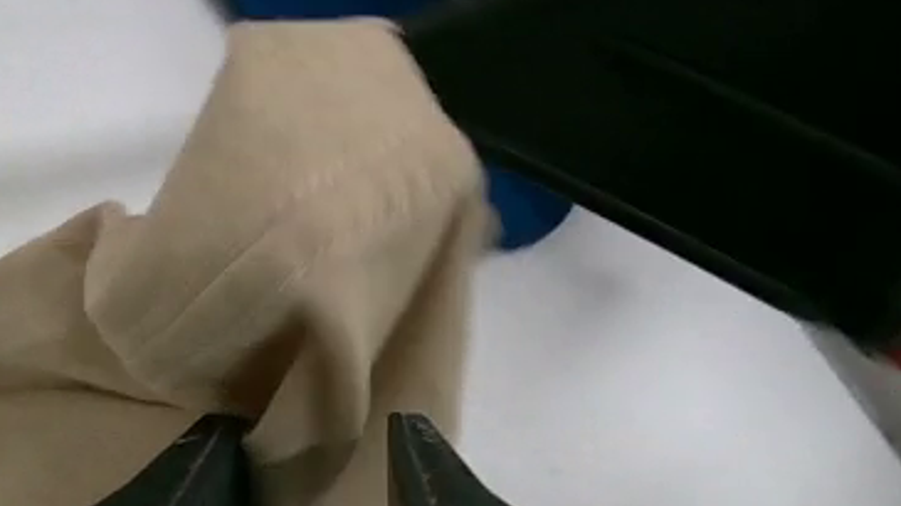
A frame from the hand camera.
distance from fingertips to the cloth near column 285, row 287? Reply in plain English.
Answer:
The cloth near column 285, row 287 sits 3.2 centimeters from the gripper's fingertips.
